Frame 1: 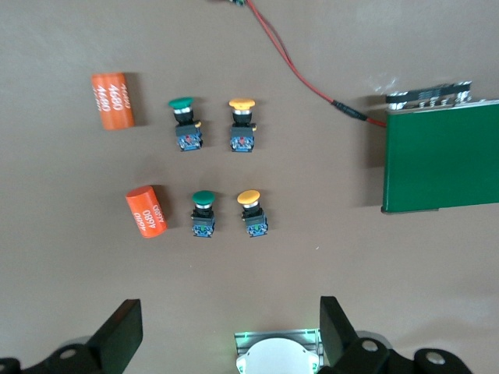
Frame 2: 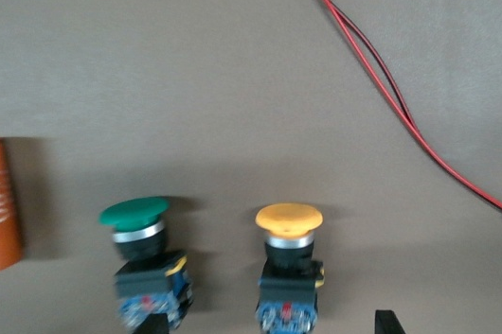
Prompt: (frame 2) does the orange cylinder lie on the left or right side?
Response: left

